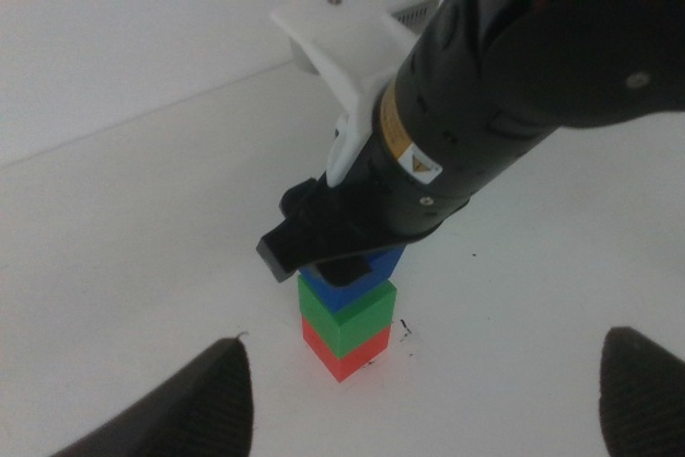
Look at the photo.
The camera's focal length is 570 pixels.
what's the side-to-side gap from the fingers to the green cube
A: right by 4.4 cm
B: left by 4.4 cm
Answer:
B
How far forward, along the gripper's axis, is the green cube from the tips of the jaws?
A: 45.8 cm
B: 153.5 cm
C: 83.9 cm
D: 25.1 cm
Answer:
D
